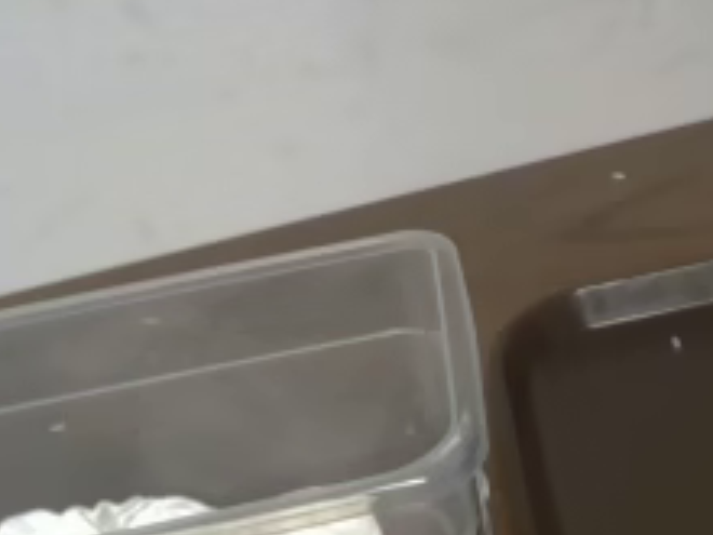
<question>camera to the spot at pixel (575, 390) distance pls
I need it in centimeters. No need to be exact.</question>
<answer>The depth is 40 cm.</answer>
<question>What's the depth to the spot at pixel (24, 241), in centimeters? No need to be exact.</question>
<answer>The camera is 62 cm from the spot at pixel (24, 241).</answer>
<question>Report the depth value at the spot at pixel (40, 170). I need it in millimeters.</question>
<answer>Maybe 603 mm.</answer>
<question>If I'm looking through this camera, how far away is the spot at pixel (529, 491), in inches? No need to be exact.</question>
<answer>It's 14 in away.</answer>
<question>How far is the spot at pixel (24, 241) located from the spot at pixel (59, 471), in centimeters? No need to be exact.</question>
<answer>About 26 cm, straight-line.</answer>
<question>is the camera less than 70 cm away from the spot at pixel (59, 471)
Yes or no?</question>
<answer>yes</answer>
